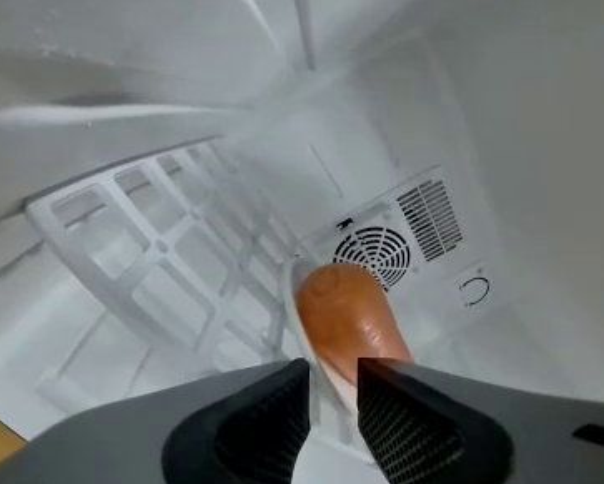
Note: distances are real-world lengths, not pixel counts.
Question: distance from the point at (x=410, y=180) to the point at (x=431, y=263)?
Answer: 10.2 cm

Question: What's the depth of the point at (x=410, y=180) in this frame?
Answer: 21.6 cm

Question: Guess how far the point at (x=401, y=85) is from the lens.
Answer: 17.8 cm

